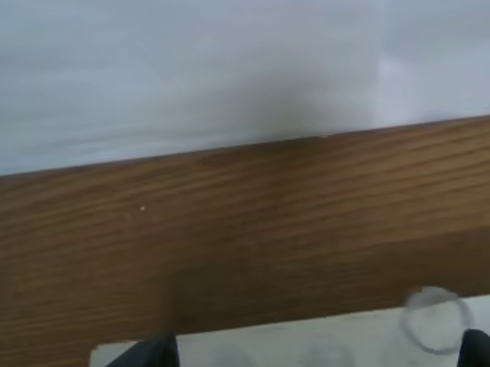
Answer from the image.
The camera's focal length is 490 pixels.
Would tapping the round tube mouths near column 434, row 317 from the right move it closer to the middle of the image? yes
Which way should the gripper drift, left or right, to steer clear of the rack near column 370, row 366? left
